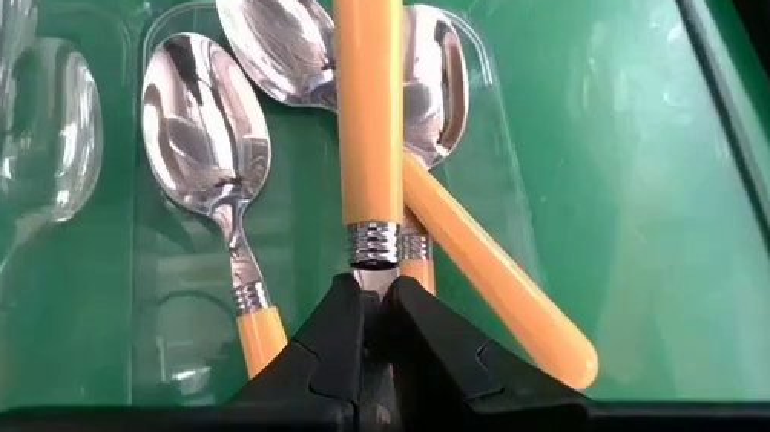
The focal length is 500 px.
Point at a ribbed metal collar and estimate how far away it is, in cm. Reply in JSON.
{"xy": [375, 244], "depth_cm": 10.3}
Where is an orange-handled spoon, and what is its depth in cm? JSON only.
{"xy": [367, 85], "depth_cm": 10.6}
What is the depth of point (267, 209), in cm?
18.0
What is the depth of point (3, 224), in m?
0.166
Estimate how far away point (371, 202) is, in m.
0.104
